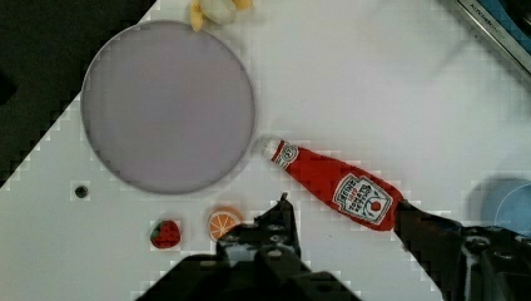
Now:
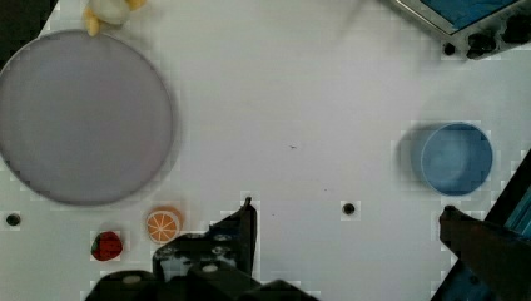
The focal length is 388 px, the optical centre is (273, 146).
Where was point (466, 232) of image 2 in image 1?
on the gripper
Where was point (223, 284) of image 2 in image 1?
on the gripper
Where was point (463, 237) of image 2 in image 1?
on the gripper
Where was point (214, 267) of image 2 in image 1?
on the gripper
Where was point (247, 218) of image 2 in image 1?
on the gripper
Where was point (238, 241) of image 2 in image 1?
on the gripper
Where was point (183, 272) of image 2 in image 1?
on the gripper
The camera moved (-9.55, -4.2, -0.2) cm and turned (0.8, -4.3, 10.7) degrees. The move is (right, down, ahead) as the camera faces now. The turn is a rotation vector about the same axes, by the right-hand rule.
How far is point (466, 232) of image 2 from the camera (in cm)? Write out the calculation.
In image 1: it moves with the camera, so can't triangulate
Estimated depth ≈ 15.3 cm
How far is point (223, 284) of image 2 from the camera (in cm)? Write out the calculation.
In image 1: it moves with the camera, so can't triangulate
Estimated depth ≈ 9.6 cm
